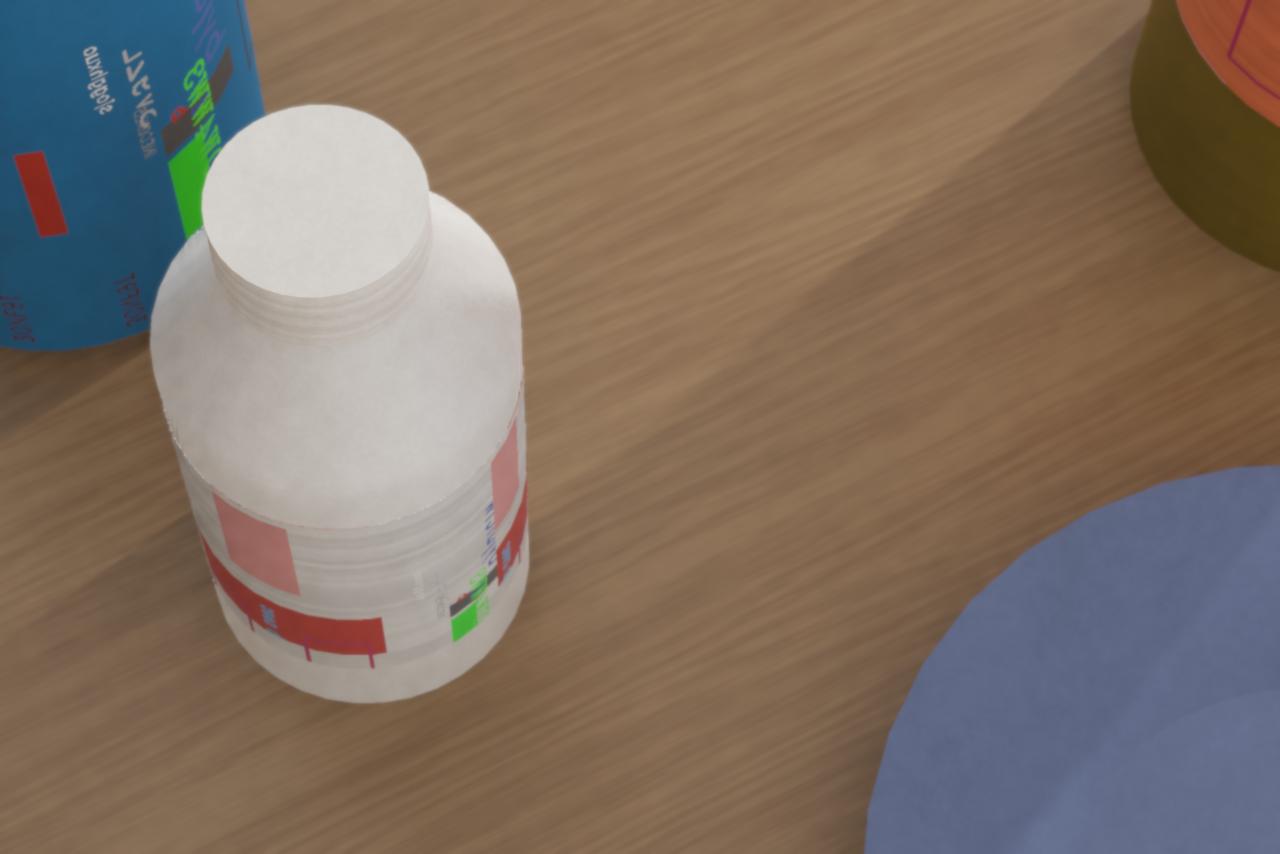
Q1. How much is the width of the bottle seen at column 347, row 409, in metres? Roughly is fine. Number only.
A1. 0.05

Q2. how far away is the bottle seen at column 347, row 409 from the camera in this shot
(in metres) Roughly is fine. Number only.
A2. 0.37

